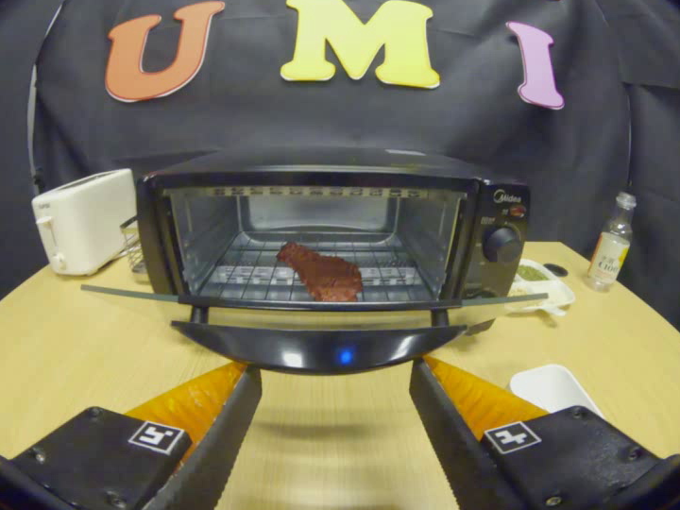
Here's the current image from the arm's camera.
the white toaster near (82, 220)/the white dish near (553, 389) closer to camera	the white dish
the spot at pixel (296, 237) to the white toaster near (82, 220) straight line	360 millimeters
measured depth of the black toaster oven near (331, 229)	467 millimeters
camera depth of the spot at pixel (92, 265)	379 millimeters
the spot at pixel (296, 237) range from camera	452 millimeters
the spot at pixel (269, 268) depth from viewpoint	360 millimeters
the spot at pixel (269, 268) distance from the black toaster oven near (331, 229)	143 millimeters
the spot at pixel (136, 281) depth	390 millimeters
